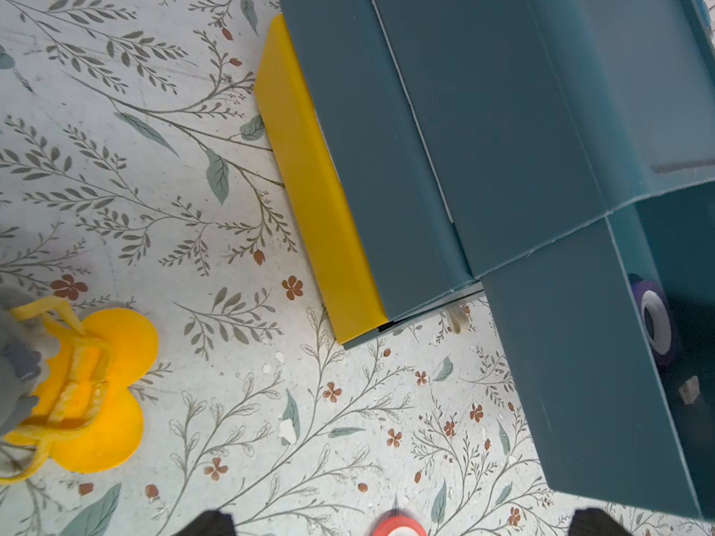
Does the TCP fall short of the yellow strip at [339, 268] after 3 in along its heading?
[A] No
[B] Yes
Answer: B
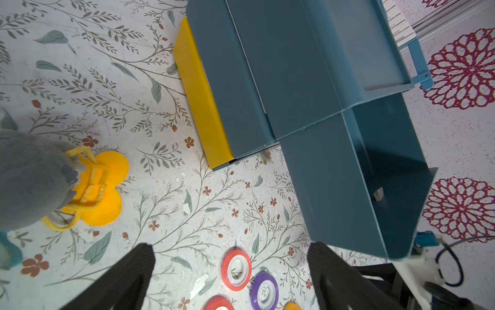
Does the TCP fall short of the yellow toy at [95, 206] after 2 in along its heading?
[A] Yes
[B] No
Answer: A
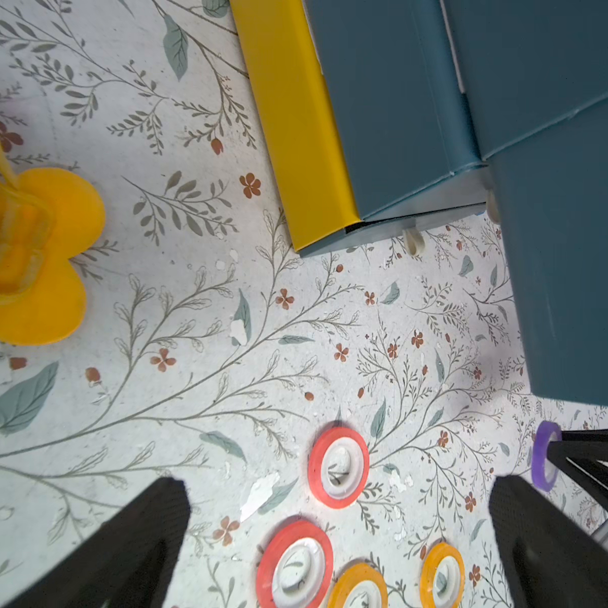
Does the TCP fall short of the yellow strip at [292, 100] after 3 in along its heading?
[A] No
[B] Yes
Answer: B
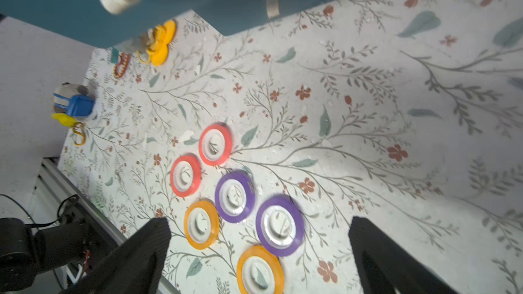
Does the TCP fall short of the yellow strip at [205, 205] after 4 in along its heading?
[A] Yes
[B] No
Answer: A
